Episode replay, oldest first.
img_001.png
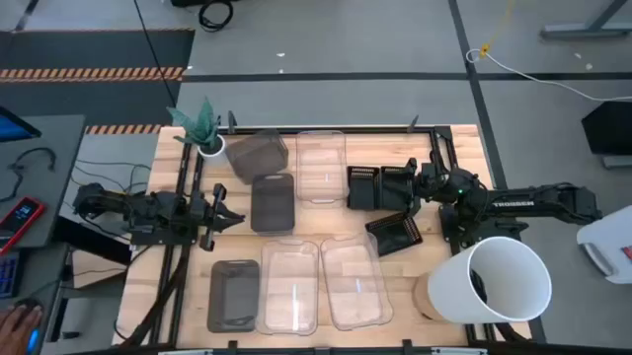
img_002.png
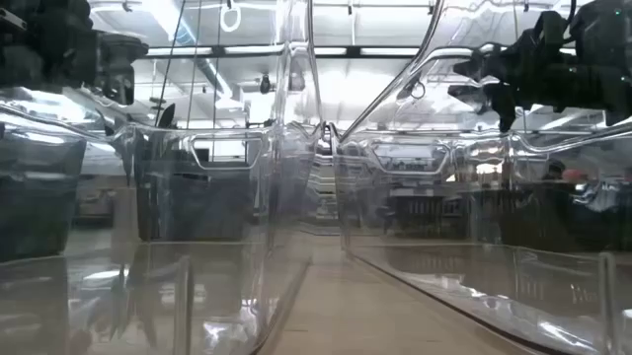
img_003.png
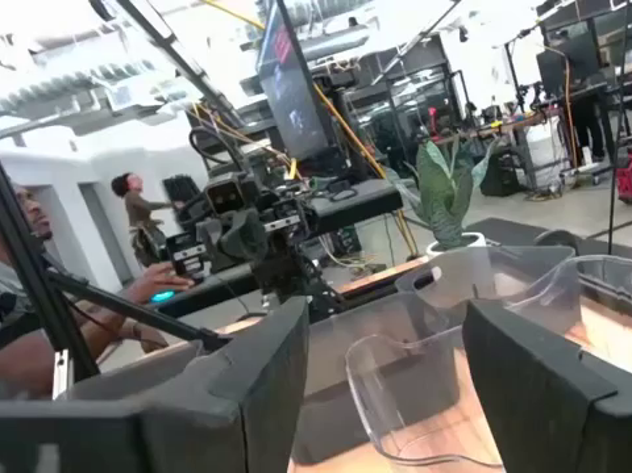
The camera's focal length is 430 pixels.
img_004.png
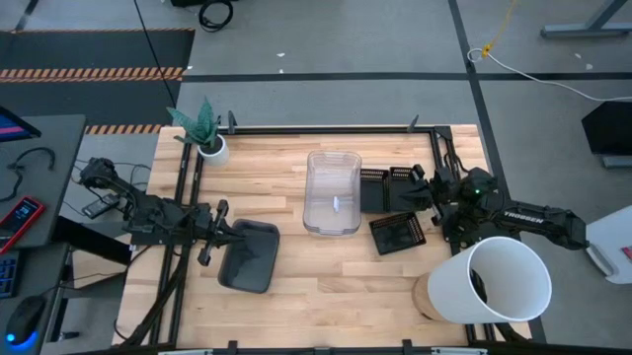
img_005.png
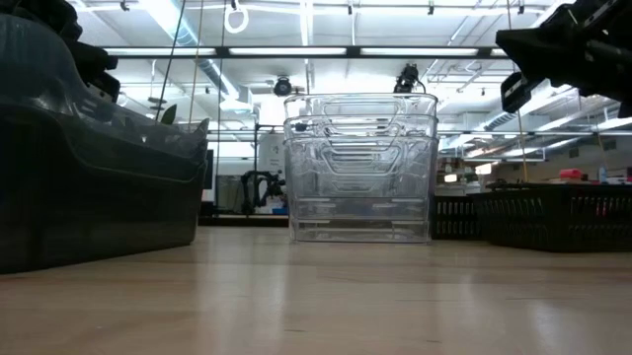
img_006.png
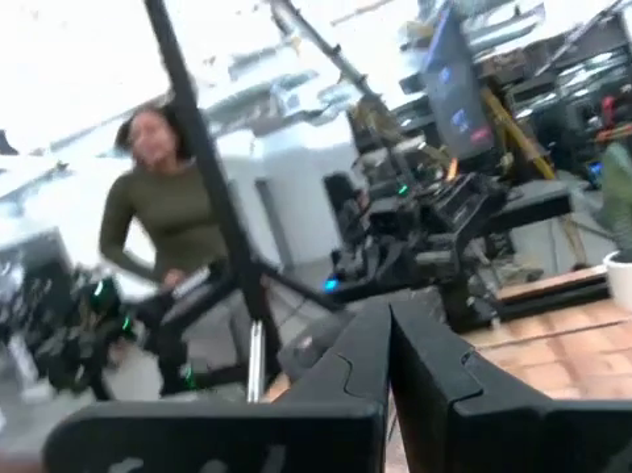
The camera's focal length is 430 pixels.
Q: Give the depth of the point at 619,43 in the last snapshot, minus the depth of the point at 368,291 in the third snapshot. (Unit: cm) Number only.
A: 317.7
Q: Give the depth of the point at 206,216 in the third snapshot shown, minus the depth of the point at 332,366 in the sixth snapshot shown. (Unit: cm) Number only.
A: 51.6
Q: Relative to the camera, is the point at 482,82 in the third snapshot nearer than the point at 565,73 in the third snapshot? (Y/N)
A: N
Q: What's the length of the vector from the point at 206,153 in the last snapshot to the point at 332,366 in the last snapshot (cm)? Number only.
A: 75.2
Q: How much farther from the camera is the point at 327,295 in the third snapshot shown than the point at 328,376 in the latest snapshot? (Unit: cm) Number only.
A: 66.7
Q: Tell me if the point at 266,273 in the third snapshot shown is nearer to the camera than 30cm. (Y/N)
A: N
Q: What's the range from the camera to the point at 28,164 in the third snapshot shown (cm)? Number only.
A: 457.1
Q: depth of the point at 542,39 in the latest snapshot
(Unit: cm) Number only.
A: 404.2
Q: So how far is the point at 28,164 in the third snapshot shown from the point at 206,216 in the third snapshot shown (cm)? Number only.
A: 490.8
